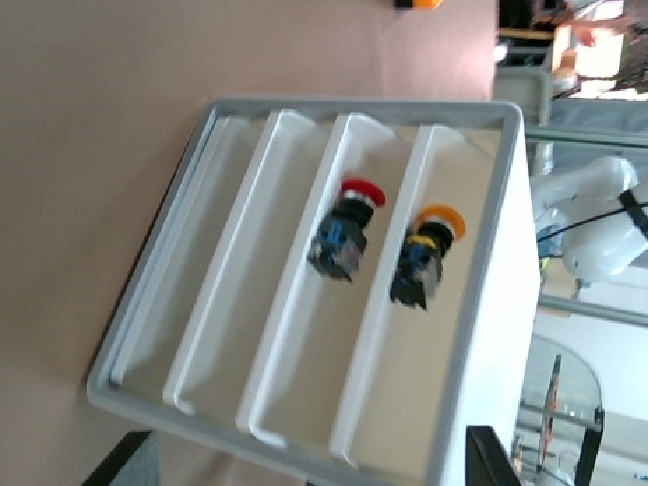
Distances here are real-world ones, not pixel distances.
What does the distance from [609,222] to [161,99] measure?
973 mm

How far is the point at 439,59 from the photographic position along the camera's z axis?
110.1 centimetres

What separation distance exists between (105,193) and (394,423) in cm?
28.1

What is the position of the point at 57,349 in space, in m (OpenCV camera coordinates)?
(-0.201, 0.081, 0.418)

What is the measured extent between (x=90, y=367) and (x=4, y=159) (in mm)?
180

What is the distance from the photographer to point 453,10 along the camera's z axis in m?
1.136

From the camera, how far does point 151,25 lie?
17.49 inches

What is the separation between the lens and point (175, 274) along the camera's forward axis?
0.470m

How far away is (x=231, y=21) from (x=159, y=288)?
10.45 inches

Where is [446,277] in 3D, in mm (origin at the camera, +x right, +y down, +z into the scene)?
(91, 25, 399)

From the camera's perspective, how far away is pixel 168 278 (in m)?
0.468

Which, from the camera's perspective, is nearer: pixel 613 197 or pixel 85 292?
pixel 85 292

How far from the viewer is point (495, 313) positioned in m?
0.391

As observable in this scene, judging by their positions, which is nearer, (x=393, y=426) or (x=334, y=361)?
(x=393, y=426)

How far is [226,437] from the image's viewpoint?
0.383 meters

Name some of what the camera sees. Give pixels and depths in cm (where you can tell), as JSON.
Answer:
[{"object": "bottom drawer", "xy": [199, 275]}, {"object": "red-capped button", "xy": [348, 224], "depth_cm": 42.1}]

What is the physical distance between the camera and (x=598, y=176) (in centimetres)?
112.8

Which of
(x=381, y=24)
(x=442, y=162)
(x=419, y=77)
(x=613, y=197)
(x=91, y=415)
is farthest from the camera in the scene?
(x=613, y=197)
